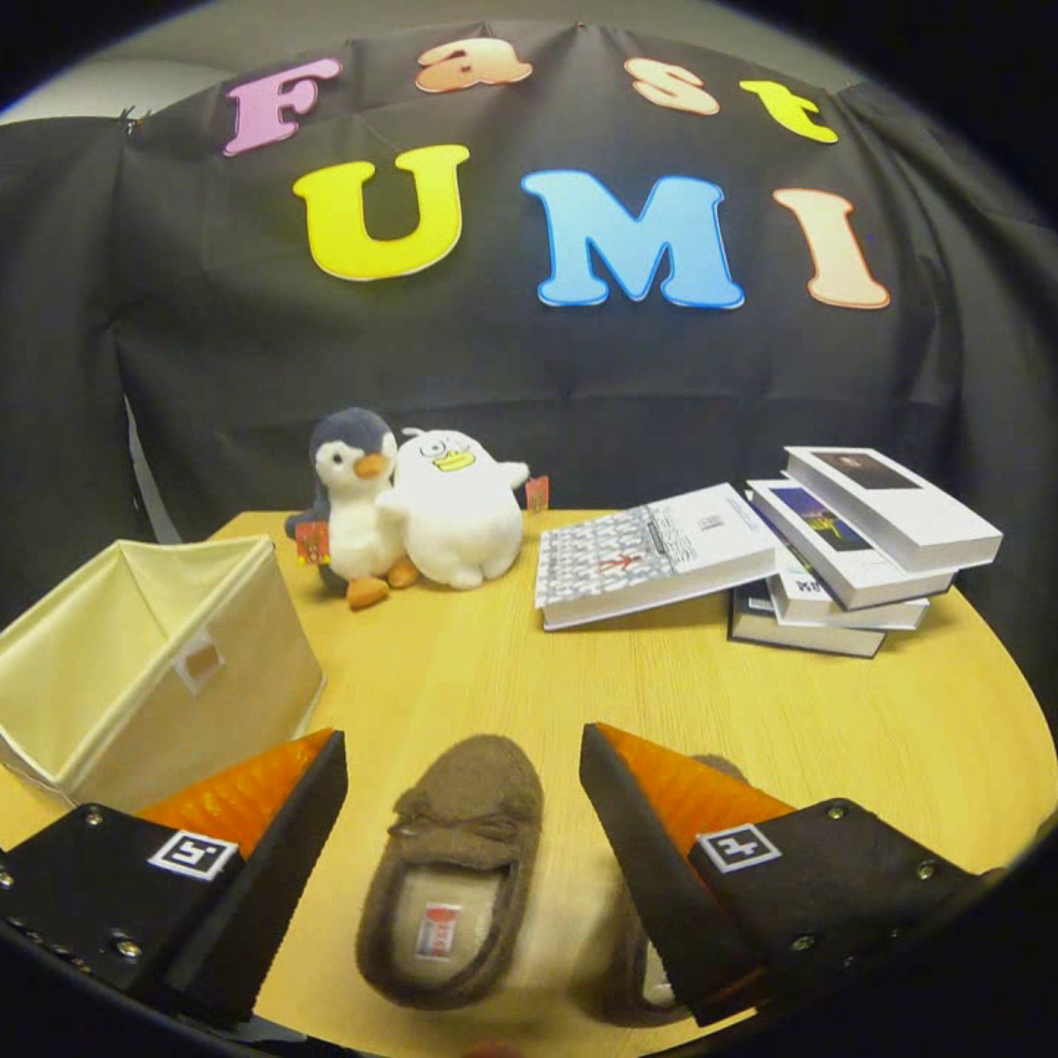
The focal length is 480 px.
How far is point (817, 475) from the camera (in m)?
0.449
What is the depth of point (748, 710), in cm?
31.9
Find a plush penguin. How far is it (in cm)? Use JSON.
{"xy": [354, 445], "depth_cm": 49.5}
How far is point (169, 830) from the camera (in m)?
0.068
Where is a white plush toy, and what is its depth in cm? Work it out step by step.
Location: (453, 504)
Edges: (394, 485), (522, 537)
Apparent span = √((522 - 394)² + (537 - 485)²) = 138 px
True span ≈ 16.0 cm
Depth = focal length · true span / apparent span = 480 · 16.0 / 138 = 55.7 cm
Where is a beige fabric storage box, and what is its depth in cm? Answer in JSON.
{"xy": [152, 678], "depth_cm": 20.9}
